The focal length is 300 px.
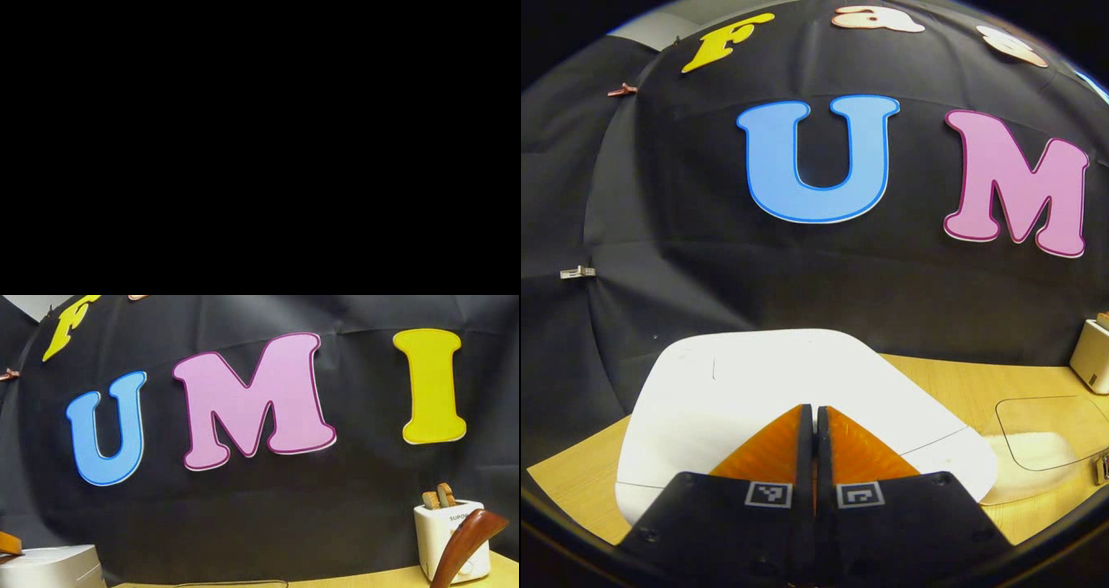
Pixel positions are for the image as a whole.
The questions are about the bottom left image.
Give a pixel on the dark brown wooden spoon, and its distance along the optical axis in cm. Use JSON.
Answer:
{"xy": [440, 580], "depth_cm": 15.7}

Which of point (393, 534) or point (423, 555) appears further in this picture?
point (393, 534)

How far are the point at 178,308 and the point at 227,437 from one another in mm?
452

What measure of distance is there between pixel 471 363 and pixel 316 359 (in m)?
0.37

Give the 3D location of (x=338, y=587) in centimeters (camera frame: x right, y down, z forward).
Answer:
(16.7, 37.6, 56.7)

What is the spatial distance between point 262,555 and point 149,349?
0.69 metres

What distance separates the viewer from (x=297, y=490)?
0.66 metres

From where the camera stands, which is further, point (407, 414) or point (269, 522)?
point (269, 522)

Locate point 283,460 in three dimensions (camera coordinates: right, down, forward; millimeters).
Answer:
(55, 49, 656)

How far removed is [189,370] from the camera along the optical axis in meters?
0.70

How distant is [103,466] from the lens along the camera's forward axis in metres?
0.74

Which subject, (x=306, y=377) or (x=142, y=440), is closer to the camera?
(x=306, y=377)

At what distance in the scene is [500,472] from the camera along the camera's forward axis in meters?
0.50

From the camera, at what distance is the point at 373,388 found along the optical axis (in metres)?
0.60

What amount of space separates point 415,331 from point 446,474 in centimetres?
39.7

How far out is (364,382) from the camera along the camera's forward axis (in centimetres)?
60.3

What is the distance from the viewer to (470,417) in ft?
1.76

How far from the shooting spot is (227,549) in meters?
0.70
